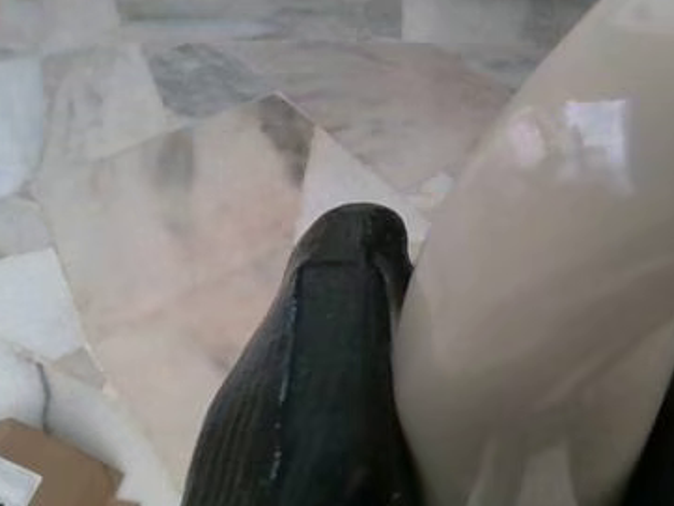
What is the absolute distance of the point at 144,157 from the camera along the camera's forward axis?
3.879 ft

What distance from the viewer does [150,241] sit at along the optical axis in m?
1.067

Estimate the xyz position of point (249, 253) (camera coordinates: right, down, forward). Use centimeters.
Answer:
(-11.8, 0.0, 105.2)

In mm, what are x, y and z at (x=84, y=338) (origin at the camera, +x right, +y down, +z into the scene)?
(-308, 106, 963)

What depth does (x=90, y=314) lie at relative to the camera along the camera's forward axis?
3.235 feet

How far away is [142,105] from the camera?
127.0cm

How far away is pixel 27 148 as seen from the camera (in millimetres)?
1199

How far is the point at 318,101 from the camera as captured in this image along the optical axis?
4.194 ft

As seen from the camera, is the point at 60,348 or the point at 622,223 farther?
the point at 60,348

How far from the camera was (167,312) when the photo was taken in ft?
3.236

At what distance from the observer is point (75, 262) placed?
1.045 metres

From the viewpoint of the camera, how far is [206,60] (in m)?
1.355

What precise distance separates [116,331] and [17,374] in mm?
120

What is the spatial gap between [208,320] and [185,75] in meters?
0.531

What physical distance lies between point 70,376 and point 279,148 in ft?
1.541

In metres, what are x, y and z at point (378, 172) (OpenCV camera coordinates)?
(0.065, -0.123, 1.159)

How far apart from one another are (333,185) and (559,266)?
1.055 m

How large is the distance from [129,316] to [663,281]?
0.947 metres
